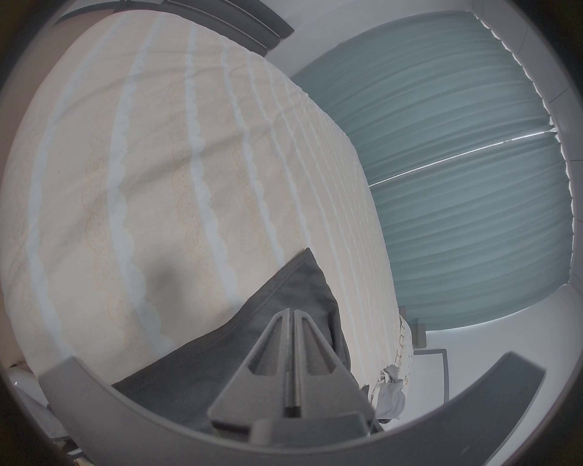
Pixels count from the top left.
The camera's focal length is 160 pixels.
### Find the depth of the spot at (294, 256). Use a full sentence.
From where the picture was taken, the spot at (294, 256) is about 227 millimetres away.

### For this image, determine the depth of the spot at (211, 131). Use a full sentence.
By my estimate, the spot at (211, 131) is 156 millimetres from the camera.

### hey which is further back, the spot at (396, 120) or the spot at (286, 90)
Use a full sentence.
Checking the spot at (396, 120) against the spot at (286, 90), the farther from the camera turns out to be the spot at (396, 120).

### Looking at this photo, is the spot at (366, 119) farther from the camera than the spot at (281, 132)? Yes or no?
Yes

### For this image, determine the depth of the spot at (298, 134). Tell me briefly.
The spot at (298, 134) is at a depth of 344 millimetres.

### Length of the straight line joining the spot at (294, 256) and the spot at (298, 134)? Use a full sentence.
A straight line from the spot at (294, 256) to the spot at (298, 134) would be 295 millimetres long.

